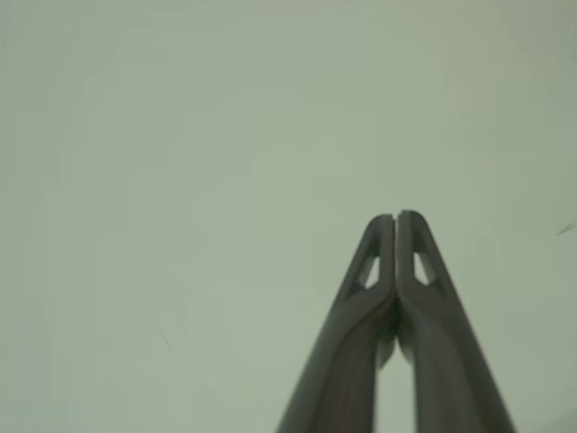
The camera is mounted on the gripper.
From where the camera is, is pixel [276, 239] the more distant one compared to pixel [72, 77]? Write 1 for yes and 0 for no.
1
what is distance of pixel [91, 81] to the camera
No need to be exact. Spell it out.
Twenty-one inches
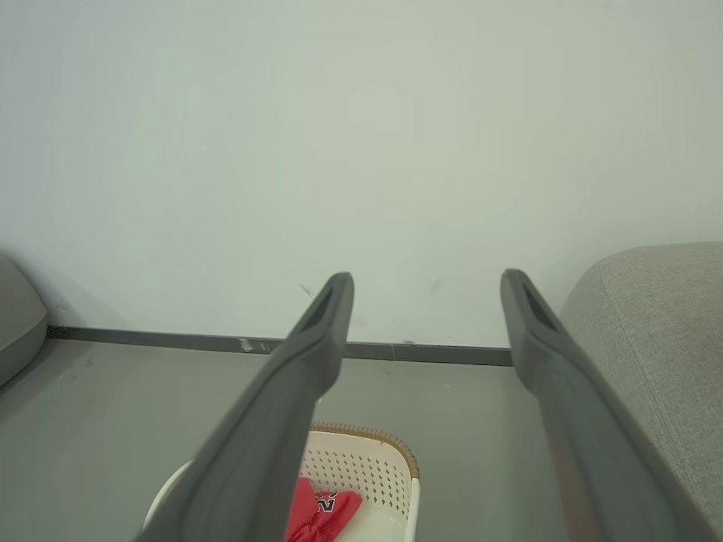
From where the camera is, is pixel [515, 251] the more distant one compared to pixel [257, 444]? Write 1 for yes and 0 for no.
1
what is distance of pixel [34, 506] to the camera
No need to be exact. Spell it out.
Twenty-six inches
